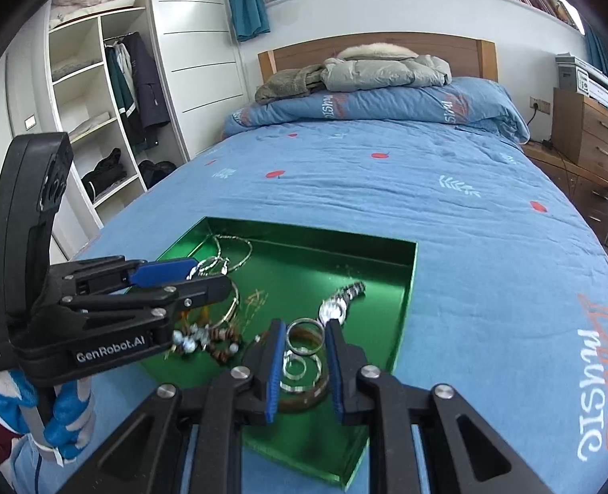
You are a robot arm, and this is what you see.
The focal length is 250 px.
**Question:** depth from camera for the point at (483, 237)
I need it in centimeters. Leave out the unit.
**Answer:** 26.4

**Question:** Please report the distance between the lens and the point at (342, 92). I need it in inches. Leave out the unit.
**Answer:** 37.8

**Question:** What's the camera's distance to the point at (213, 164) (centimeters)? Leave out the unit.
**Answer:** 75.8

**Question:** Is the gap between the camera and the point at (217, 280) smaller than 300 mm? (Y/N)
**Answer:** Y

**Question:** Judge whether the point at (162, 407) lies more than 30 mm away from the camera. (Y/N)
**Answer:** Y

